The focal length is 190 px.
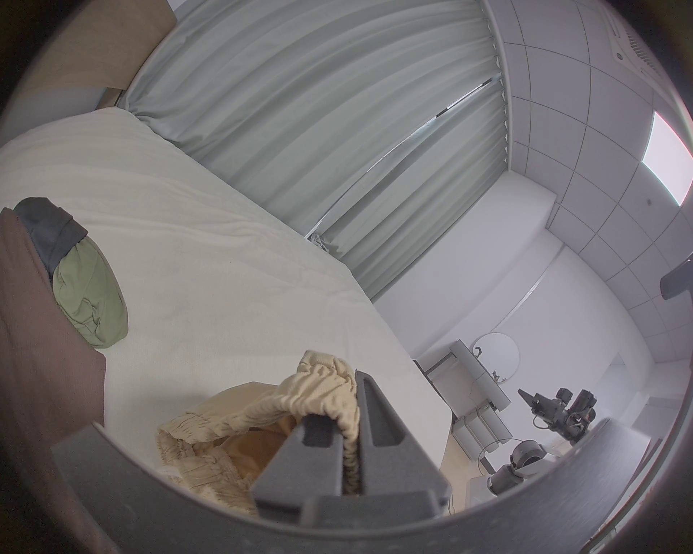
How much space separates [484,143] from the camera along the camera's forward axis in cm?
140.1

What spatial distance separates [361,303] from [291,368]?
85.6 cm

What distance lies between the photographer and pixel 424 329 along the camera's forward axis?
2.09 meters

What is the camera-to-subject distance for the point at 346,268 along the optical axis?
1.73 metres

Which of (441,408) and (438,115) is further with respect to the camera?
(438,115)

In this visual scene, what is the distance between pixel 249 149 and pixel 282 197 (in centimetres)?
35.2

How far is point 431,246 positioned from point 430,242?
9.8cm

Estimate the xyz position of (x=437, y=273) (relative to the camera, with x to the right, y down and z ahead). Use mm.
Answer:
(1099, -46, 2119)

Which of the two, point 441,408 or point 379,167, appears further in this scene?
point 379,167

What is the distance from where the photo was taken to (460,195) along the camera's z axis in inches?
70.23

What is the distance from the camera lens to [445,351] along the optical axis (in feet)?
7.23

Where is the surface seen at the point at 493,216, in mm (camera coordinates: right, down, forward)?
(1864, -773, 1918)

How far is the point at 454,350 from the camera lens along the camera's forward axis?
80.36 inches

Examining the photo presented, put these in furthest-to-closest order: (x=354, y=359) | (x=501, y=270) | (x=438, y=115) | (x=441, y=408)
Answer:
(x=501, y=270)
(x=438, y=115)
(x=441, y=408)
(x=354, y=359)

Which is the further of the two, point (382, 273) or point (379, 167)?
point (382, 273)

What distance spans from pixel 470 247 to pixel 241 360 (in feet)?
8.11

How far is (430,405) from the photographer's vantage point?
74.1cm

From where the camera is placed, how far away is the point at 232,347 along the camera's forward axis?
0.28 m

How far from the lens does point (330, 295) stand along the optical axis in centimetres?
86.1

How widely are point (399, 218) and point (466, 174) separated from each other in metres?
0.94

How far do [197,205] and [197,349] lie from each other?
1.606ft

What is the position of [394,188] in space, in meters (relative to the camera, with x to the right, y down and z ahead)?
(0.377, -0.698, 1.354)

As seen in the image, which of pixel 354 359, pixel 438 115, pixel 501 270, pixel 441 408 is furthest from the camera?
pixel 501 270
